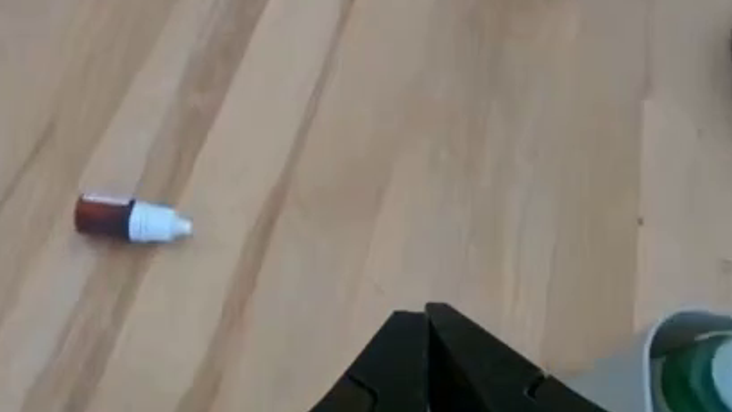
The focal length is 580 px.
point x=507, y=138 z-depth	32.4 centimeters.
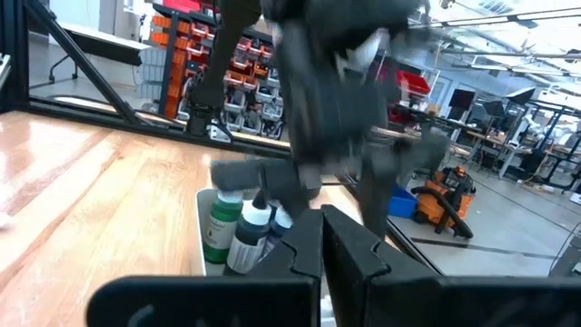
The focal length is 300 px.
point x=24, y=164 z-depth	42.3 centimeters.
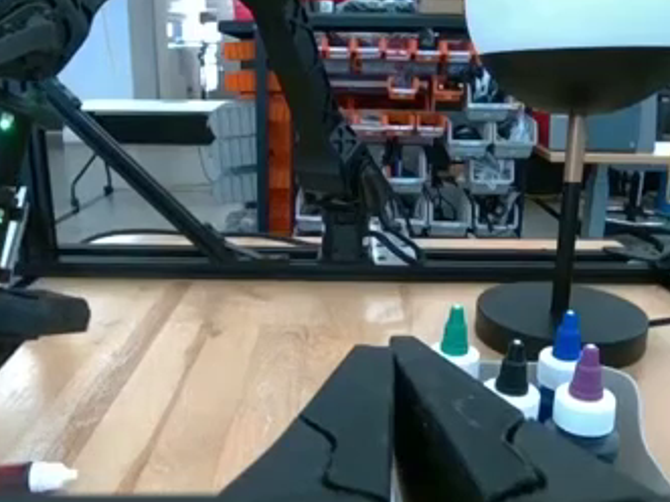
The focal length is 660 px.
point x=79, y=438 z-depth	44.3 centimeters.
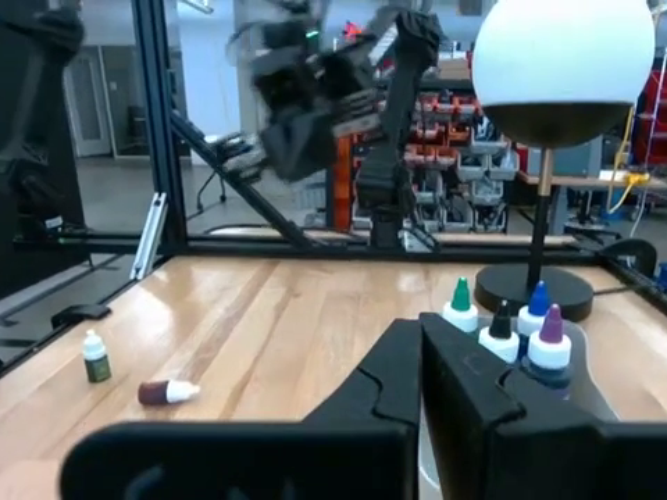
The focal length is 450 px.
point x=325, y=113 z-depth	44.3 centimeters.
